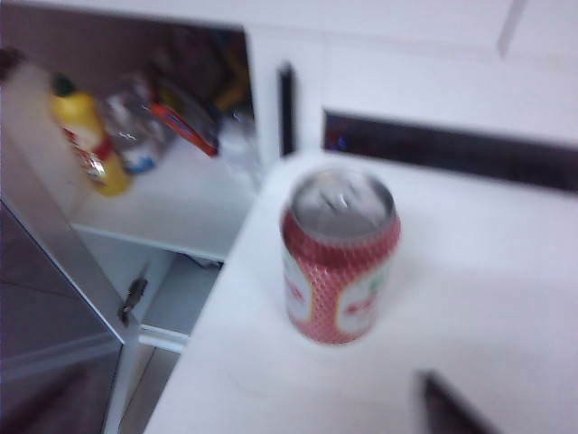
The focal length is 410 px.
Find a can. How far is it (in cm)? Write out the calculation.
Position in the image: (340, 258)
Endpoints: (282, 239), (385, 271)
Size in pixels = √((385 − 282)² + (271 − 239)²) = 108 px
Real size ≈ 5.7 cm
Depth = focal length × real size / size in pixels = 410 × 5.7 / 108 = 21.6 cm
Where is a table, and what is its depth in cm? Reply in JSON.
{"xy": [488, 307], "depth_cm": 29.8}
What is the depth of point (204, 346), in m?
0.282
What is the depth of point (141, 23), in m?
0.863
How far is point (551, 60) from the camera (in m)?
0.296
